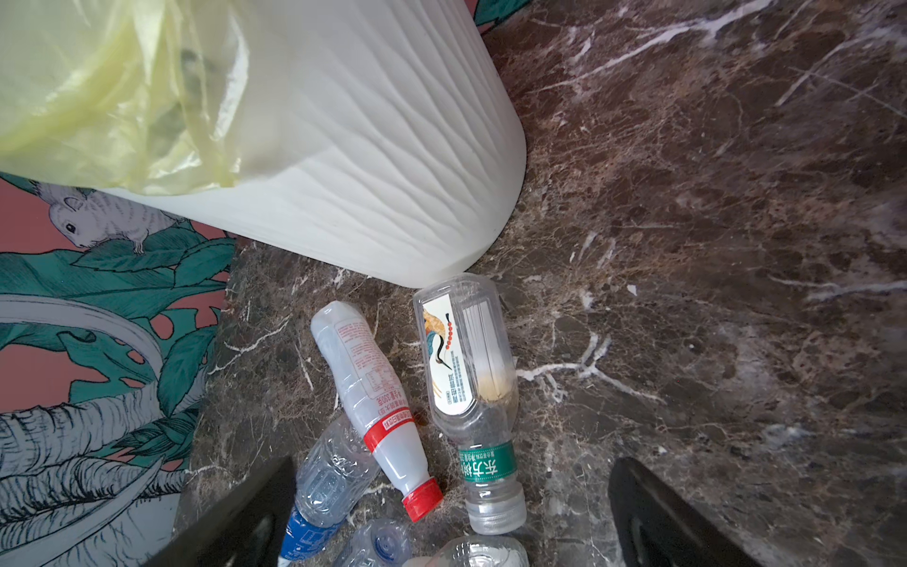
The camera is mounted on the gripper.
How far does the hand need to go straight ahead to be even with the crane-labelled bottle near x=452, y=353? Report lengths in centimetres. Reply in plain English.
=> Ignoring sideways offset, the crane-labelled bottle near x=452, y=353 is ahead of the fingertips along the tool axis by 12 cm.
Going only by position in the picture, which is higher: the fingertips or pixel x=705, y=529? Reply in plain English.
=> In the picture, the fingertips appear higher than pixel x=705, y=529.
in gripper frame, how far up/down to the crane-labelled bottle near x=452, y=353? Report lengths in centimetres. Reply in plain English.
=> In the gripper's own frame, the vertical correction needed to align with the crane-labelled bottle near x=452, y=353 is 5 cm down.
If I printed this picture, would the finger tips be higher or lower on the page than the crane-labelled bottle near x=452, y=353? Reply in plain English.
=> In the picture, the finger tips appear lower than the crane-labelled bottle near x=452, y=353.
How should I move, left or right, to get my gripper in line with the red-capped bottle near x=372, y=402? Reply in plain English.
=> The lateral correction needed for the red-capped bottle near x=372, y=402 is to the left.
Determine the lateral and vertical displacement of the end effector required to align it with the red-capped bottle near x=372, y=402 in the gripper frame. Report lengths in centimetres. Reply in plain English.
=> To center the red-capped bottle near x=372, y=402 on the tool axis, the gripper moves 7 cm left and 11 cm down.
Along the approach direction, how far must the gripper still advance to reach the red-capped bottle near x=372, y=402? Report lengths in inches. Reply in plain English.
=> For the fingertips to be even with the red-capped bottle near x=372, y=402, the arm must advance 6 in.
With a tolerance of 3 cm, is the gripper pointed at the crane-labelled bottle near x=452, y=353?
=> No.
